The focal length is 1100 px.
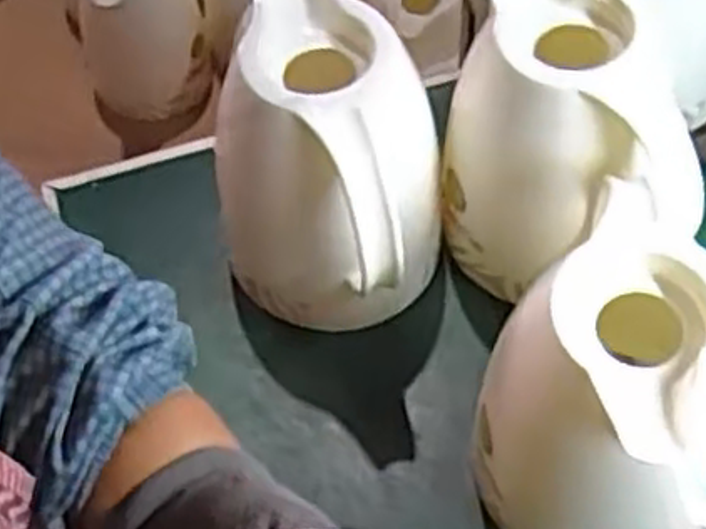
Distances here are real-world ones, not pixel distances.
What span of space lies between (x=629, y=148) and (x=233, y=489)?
0.303m

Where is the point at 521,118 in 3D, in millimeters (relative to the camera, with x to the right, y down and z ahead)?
(95, -83, 629)

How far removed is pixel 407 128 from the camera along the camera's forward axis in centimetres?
65.7

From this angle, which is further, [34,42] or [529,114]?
[34,42]

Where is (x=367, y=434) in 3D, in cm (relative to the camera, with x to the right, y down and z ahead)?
(0.9, 10.8, 69.8)

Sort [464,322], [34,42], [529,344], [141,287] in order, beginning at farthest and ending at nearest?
[34,42] → [464,322] → [529,344] → [141,287]

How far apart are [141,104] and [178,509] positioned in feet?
3.230

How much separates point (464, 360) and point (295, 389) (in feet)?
0.374

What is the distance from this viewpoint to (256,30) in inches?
24.86

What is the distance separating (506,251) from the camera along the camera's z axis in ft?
2.279

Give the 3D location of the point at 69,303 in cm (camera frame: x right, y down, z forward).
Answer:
(-11.5, 1.6, 44.1)

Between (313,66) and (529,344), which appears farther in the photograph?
(313,66)

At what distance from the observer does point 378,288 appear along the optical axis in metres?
0.654

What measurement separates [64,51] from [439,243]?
0.831m

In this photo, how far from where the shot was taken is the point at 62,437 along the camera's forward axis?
41.9 cm

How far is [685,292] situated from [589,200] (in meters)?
0.121

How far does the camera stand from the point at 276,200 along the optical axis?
0.666 metres

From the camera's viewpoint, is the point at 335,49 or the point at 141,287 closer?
the point at 141,287

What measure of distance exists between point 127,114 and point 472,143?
78.8cm

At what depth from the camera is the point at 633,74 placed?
58.9cm

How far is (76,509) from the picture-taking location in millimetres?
432

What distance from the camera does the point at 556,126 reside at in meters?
0.616

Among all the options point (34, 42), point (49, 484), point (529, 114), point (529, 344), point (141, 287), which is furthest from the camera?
point (34, 42)
